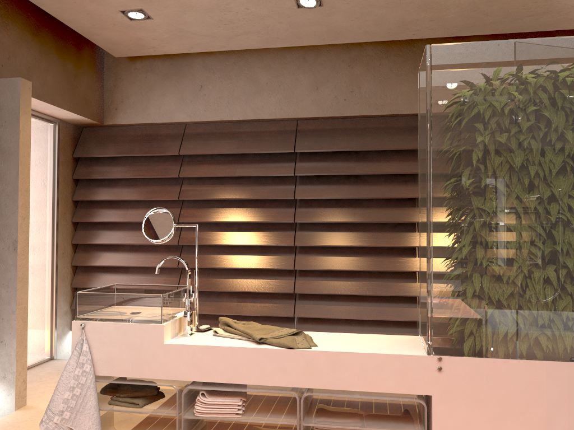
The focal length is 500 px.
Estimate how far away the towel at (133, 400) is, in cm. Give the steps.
Endpoints: (108, 403), (164, 397)
True size ≈ 25.7 cm
Size in the image = √((164 − 108)² + (403 − 397)²) = 56 px
Distance = focal length × true size / size in the image = 500 × 25.7 / 56 = 229.5 cm
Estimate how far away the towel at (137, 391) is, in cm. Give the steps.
Endpoints: (117, 390), (158, 392)
True size ≈ 19.3 cm
Size in the image = √((158 − 117)² + (392 − 390)²) = 41 px
Distance = focal length × true size / size in the image = 500 × 19.3 / 41 = 235.4 cm
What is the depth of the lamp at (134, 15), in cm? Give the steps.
Endpoints: (120, 10), (152, 19)
True size ≈ 22.0 cm
Size in the image = √((152 − 120)² + (19 − 10)²) = 33 px
Distance = focal length × true size / size in the image = 500 × 22.0 / 33 = 333.3 cm
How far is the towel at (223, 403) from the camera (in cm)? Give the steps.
Endpoints: (195, 402), (245, 404)
True size ≈ 21.6 cm
Size in the image = √((245 − 195)² + (404 − 402)²) = 50 px
Distance = focal length × true size / size in the image = 500 × 21.6 / 50 = 216.0 cm
